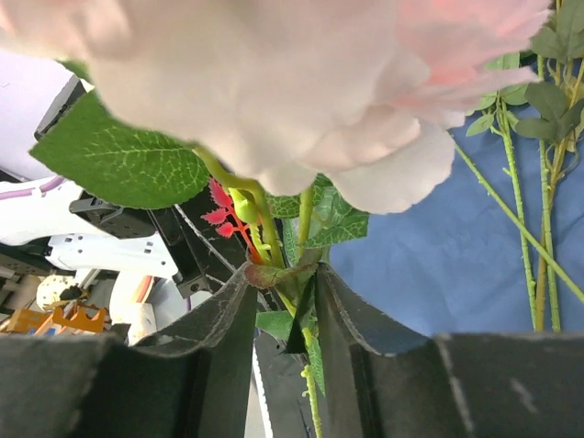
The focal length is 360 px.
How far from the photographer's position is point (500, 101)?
1.290 feet

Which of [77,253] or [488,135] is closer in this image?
[488,135]

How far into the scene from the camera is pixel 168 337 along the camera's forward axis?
0.074m

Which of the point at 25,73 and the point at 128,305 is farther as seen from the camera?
the point at 128,305

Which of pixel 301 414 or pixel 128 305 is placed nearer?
pixel 301 414

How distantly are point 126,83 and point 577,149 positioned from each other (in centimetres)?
41.0

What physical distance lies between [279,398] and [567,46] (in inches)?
19.82

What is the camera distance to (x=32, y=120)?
0.600 m

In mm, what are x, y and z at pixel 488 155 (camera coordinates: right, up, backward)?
(222, 71, -402)

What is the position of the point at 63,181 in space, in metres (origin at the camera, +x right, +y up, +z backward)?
(-0.230, 0.038, -0.357)

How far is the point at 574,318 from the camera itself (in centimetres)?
29.1

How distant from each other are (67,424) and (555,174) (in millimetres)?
413

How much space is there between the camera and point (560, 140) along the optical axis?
1.103 ft

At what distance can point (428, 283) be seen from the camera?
39.3 centimetres

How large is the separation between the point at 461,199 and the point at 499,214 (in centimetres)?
4.7

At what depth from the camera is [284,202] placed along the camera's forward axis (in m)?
0.133

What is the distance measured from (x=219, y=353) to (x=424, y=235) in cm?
39.2

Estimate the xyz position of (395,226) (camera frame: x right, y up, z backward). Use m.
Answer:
(0.132, -0.009, -0.457)

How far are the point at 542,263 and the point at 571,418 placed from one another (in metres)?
0.351

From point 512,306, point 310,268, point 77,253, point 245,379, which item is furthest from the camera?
point 77,253

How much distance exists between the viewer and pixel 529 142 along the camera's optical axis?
37.3cm

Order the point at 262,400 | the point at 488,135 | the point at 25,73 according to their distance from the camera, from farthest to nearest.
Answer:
1. the point at 25,73
2. the point at 262,400
3. the point at 488,135

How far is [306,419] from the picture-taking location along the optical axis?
430 millimetres
